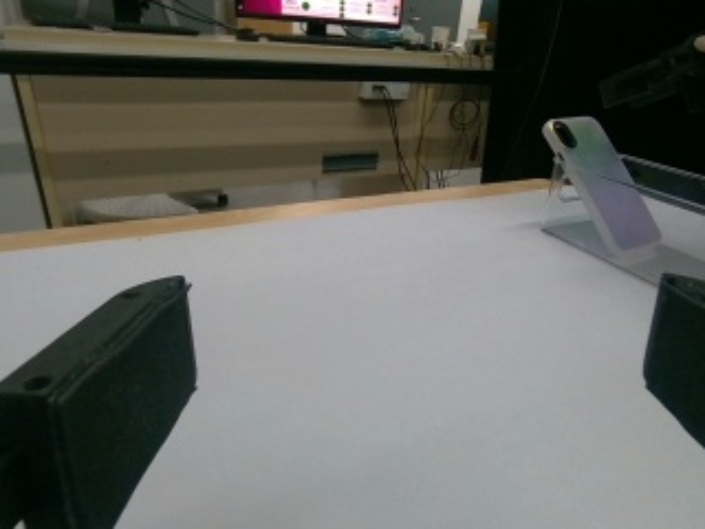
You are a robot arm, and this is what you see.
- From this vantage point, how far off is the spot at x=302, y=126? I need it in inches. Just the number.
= 58.6
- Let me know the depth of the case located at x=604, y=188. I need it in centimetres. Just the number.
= 43.0
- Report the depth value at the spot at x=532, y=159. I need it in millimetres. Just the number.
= 1458
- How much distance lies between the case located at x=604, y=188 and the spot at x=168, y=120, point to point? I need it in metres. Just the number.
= 1.192
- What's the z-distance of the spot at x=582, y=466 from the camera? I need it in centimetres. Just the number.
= 20.9
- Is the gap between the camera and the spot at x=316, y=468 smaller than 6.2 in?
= No
